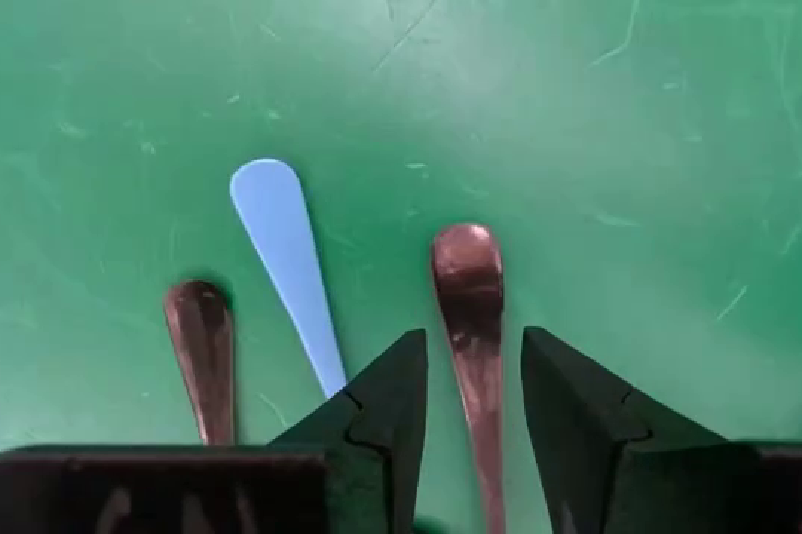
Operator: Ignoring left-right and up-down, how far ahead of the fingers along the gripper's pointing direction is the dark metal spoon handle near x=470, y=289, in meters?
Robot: 0.037 meters.
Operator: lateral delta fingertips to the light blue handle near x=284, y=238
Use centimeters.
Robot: Left 5.1 centimeters.
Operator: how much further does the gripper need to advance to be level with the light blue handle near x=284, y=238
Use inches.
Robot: 1.5 inches.
